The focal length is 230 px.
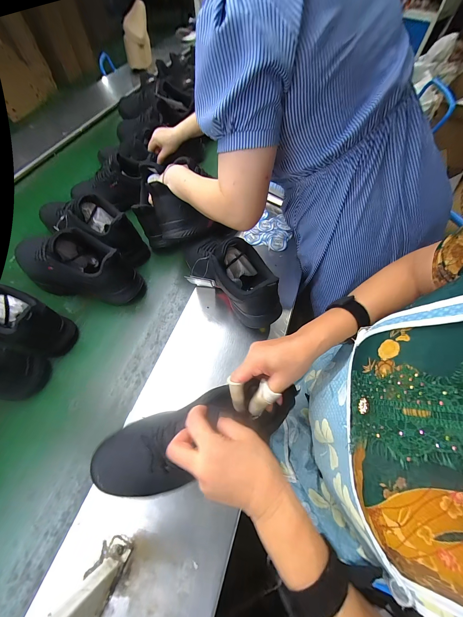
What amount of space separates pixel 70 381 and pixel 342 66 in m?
0.696

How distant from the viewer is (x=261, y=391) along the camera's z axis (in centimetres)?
29.4

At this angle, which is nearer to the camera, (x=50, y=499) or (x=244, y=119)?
(x=244, y=119)

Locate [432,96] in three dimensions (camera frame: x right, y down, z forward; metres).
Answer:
(1.141, -1.203, 1.306)

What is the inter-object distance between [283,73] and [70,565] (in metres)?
0.709

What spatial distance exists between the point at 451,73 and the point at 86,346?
2.798 meters

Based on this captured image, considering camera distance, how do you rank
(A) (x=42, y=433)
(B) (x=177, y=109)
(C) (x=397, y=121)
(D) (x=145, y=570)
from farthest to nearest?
(B) (x=177, y=109), (A) (x=42, y=433), (C) (x=397, y=121), (D) (x=145, y=570)

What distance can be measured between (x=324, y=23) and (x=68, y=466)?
28.87 inches

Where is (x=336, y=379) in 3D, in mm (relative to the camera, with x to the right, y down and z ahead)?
(131, 89, 287)

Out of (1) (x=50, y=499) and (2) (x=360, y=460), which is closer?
(2) (x=360, y=460)

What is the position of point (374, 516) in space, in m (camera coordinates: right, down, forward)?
(0.101, 0.148, 0.163)

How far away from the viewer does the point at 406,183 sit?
43.2 centimetres

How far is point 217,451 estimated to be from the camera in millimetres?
229

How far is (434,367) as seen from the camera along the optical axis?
16.4cm

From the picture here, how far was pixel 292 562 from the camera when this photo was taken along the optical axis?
7.66 inches

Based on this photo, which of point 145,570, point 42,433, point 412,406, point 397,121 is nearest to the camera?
point 412,406

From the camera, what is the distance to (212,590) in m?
0.319

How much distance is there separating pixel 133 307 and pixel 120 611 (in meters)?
0.489

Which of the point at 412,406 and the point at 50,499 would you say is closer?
the point at 412,406

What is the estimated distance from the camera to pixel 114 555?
331 mm

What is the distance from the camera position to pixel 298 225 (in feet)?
1.670

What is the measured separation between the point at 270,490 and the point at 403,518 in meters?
0.106

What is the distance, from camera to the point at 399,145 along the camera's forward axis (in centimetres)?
39.5
